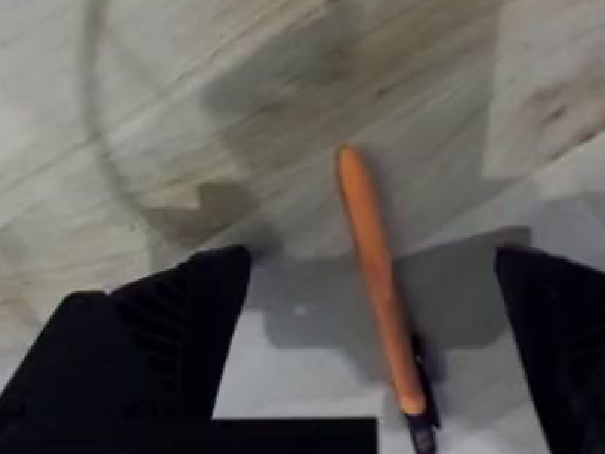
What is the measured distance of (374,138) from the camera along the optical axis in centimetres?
19.3

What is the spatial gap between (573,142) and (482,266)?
58 millimetres

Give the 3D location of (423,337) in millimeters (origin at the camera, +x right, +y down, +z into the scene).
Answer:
(50, 46, 219)

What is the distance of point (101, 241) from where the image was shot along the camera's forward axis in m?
0.21

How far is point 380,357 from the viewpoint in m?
0.22

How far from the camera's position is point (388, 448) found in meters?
0.24

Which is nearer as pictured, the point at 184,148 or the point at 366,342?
the point at 184,148

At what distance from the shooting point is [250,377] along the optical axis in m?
0.23

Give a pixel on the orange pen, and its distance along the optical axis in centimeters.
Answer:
[380,303], 20.7 centimeters

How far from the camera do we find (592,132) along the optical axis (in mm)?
188

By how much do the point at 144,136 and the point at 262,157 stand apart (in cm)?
4.2

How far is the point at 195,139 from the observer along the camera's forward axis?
198 millimetres

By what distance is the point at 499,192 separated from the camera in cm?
19.7

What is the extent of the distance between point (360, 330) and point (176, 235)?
0.08 metres

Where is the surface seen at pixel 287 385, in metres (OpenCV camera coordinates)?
(-0.006, 0.066, 0.229)

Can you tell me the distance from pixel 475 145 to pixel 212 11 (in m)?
0.10

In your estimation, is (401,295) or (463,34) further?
(401,295)

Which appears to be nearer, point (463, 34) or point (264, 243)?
point (463, 34)
